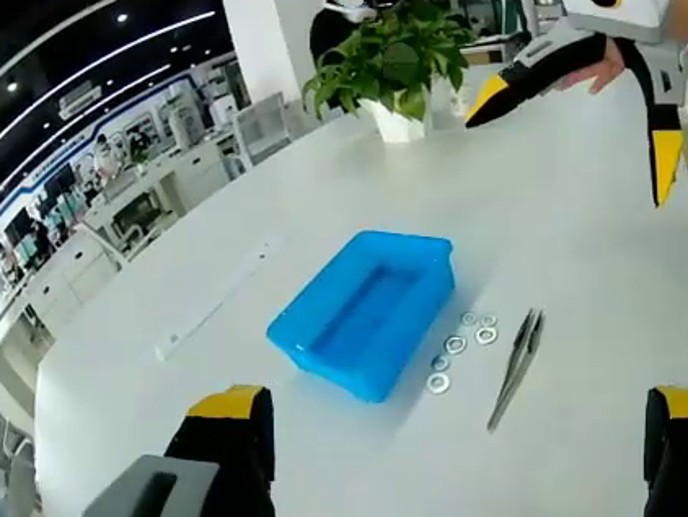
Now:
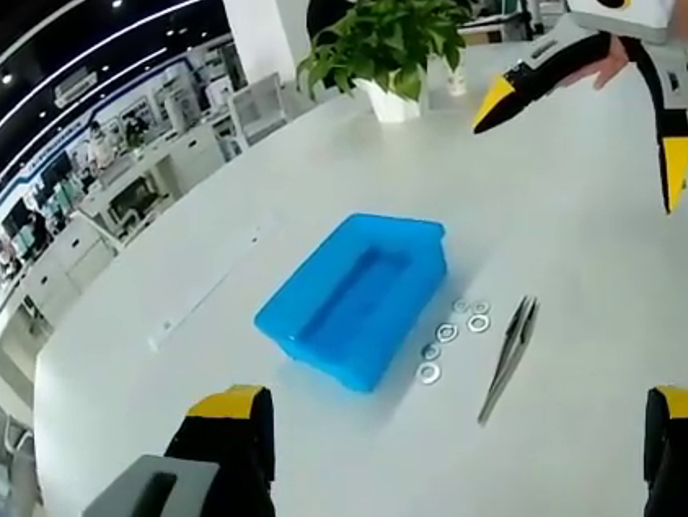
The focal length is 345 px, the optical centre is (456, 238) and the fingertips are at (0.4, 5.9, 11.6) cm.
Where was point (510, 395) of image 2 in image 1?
[517, 404]
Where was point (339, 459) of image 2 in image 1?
[350, 465]
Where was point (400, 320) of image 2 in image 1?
[409, 333]
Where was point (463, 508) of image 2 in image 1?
[472, 512]
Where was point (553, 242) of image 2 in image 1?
[557, 255]
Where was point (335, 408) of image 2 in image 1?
[345, 416]
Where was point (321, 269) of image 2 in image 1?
[332, 284]
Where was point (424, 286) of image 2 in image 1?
[433, 300]
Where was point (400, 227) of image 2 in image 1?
[408, 243]
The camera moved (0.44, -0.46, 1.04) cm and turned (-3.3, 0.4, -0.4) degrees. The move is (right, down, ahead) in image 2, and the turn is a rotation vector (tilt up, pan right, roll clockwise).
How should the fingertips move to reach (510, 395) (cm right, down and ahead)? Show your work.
Same point in image 1: (517, 404)
Lens distortion: too large to triangulate
Depth ≈ 23.0 cm
Right of the camera ≈ 3.9 cm
Down from the camera ≈ 11.5 cm
From the fingertips = (right, down, depth) − fingertips = (3.9, 11.5, 23.0) − (0.4, 5.9, 11.6) = (3.5, 5.6, 11.4) cm
Between the fingers? no
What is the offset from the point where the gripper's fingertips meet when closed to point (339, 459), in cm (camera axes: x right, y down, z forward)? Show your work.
Same point in image 1: (350, 465)
Lens distortion: too large to triangulate
Depth ≈ 20.6 cm
Right of the camera ≈ -8.6 cm
Down from the camera ≈ 16.3 cm
From the fingertips = (right, down, depth) − fingertips = (-8.6, 16.3, 20.6) − (0.4, 5.9, 11.6) = (-9.0, 10.4, 9.0) cm
Between the fingers? no
